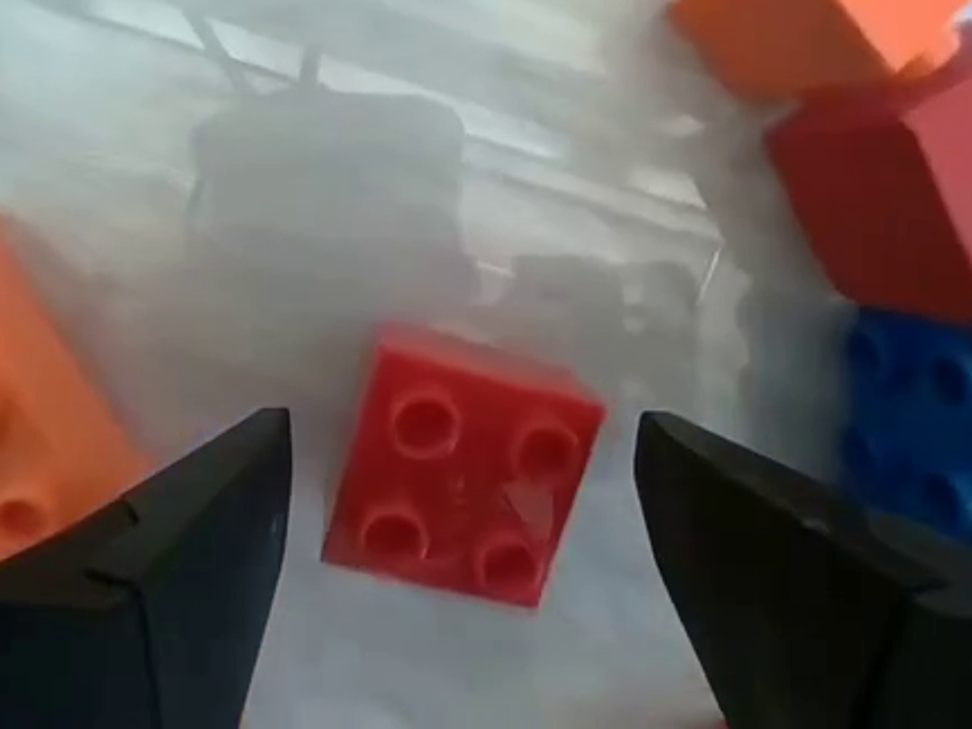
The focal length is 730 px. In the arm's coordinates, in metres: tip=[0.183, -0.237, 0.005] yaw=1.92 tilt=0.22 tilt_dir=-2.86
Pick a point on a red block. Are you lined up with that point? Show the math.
Red block: at (477, 427)
Spot straight below the gripper: (463, 446)
Error right in the picture ≈ 0.001 m
Error up in the picture ≈ 0.007 m
Picture right, in the arm's axes = (cos(yaw), sin(yaw)) = (cos(1.92), sin(1.92)) = (-0.342, 0.940)
Picture up, in the arm's axes = (-sin(yaw), cos(yaw)) = (-0.940, -0.342)
Move = error right × picture right + error up × picture up = 0.001 × (-0.342, 0.940) + 0.007 × (-0.940, -0.342) = (-0.007, -0.001) m
Goal = tip + move = (0.183, -0.237) + (-0.007, -0.001) = (0.176, -0.238) m
Distance to move = √((-0.007)² + (-0.001)²) = 0.007 m
Lined up (within 0.02 m)? 0.007 < 0.02, so yes
